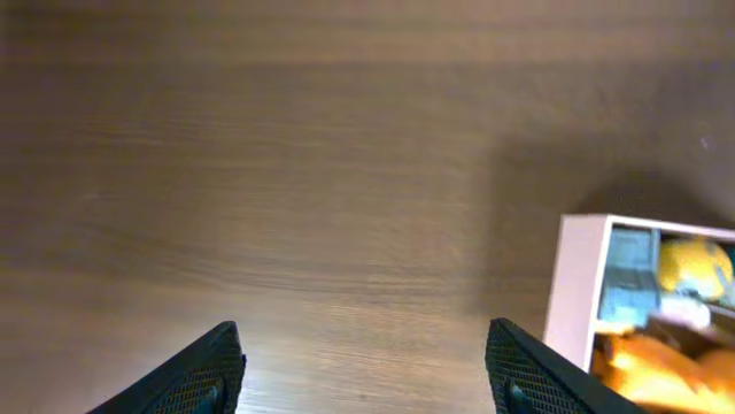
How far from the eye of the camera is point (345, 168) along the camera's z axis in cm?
42.6

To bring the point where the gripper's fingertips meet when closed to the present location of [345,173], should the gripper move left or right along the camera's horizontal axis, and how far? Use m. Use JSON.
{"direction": "left", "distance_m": 0.026}

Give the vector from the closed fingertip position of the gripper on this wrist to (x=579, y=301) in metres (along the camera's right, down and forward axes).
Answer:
(0.177, 0.044, 0.214)

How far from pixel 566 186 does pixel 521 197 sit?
0.05 meters

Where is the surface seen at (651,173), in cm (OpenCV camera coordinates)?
(28.7, -3.6, 37.4)

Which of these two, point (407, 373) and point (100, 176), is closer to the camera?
point (407, 373)

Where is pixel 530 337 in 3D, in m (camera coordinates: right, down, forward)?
(0.035, 0.028, 0.080)

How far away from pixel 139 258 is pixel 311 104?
28.9 cm

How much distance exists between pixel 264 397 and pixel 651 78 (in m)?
0.54

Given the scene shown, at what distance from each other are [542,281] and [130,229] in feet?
1.61

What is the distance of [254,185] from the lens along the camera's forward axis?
44.3 centimetres

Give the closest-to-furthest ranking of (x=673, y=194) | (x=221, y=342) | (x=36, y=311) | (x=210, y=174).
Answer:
1. (x=221, y=342)
2. (x=673, y=194)
3. (x=210, y=174)
4. (x=36, y=311)

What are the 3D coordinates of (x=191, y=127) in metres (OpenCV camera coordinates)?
(-0.220, -0.100, 0.459)

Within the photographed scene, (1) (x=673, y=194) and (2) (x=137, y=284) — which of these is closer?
(1) (x=673, y=194)

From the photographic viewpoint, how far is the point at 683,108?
0.37 meters

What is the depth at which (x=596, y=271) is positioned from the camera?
11.29 inches

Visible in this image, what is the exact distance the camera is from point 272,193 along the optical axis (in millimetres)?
439

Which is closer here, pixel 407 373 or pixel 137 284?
pixel 407 373

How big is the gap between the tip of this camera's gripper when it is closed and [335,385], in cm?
36.6

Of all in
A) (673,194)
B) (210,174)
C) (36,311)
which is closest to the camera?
(673,194)

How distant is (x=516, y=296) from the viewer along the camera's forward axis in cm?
39.2

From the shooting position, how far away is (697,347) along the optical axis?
1.148ft

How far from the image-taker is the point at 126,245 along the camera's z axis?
468mm

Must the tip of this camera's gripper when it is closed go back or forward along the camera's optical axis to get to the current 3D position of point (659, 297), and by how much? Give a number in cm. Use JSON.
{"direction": "forward", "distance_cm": 20.4}

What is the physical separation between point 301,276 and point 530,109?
31.1cm

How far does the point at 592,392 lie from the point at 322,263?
1.245 ft

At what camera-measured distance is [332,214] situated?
1.400 feet
